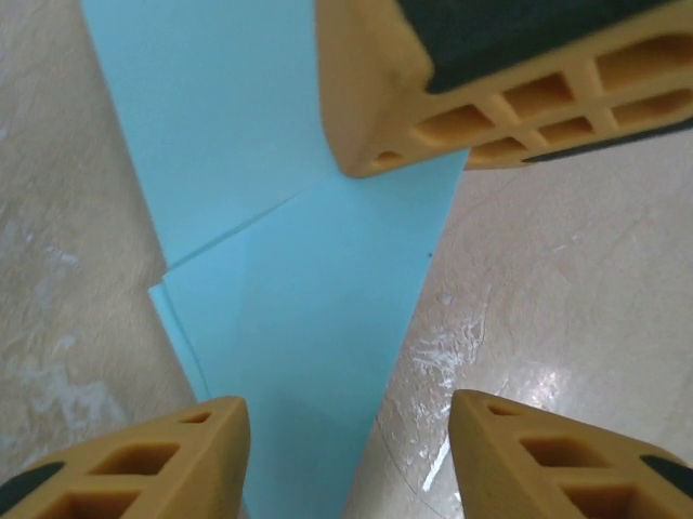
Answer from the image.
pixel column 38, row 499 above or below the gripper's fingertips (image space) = below
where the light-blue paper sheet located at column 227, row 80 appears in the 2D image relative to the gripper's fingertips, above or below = above
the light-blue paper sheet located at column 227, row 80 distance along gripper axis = 0.081 m
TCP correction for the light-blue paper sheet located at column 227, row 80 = 0.039 m left; 0.063 m up
